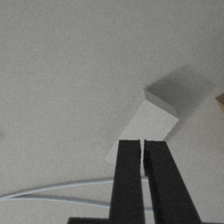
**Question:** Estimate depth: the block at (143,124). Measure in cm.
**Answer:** 18.2 centimeters.

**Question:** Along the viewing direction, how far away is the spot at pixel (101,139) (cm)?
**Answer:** 23.6 centimeters.

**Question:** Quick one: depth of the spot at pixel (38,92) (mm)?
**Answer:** 219 millimeters.

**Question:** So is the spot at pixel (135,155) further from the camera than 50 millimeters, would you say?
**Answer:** Yes.

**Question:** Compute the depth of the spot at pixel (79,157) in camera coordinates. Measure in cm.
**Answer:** 25.2 centimeters.

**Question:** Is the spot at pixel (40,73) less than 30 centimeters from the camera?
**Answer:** Yes.

